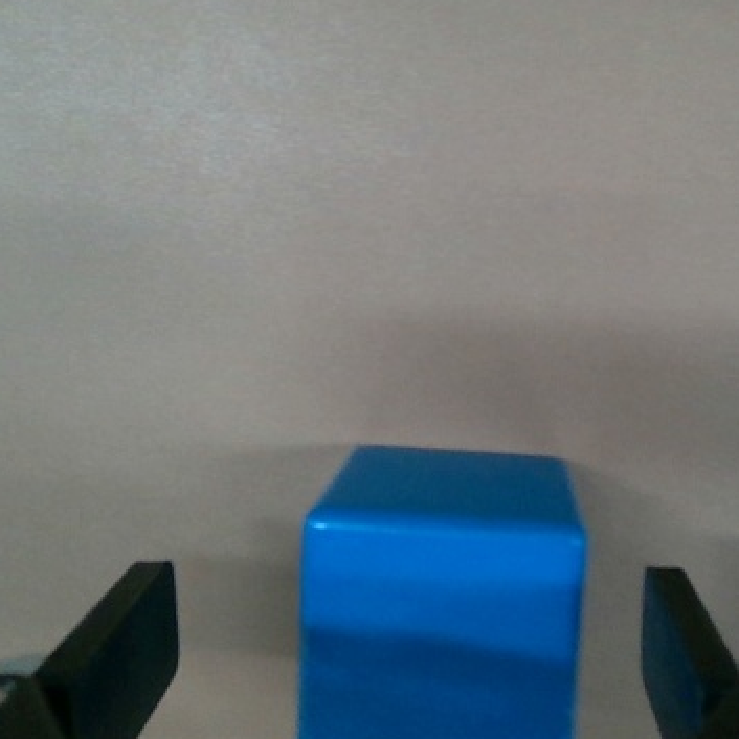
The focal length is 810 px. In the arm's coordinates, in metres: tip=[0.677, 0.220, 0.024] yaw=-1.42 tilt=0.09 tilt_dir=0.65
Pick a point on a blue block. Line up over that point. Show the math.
Blue block: pixel (440, 612)
Going straight down, the gripper lands at: (418, 589)
Error right in the image ≈ 0.006 m
Error up in the image ≈ 0.003 m
Image right, in the arm's axes = (cos(yaw), sin(yaw)) = (cos(-1.42), sin(-1.42)) = (0.150, -0.989)
Image up, in the arm's axes = (-sin(yaw), cos(yaw)) = (0.989, 0.150)
Move = error right × image right + error up × image up = 0.006 × (0.150, -0.989) + 0.003 × (0.989, 0.150) = (0.004, -0.005) m
Goal = tip + move = (0.677, 0.220) + (0.004, -0.005) = (0.681, 0.215) m
Distance to move = √(0.004² + (-0.005)²) = 0.006 m
Lined up before the move (within 0.02 m)? 0.006 < 0.02, so yes
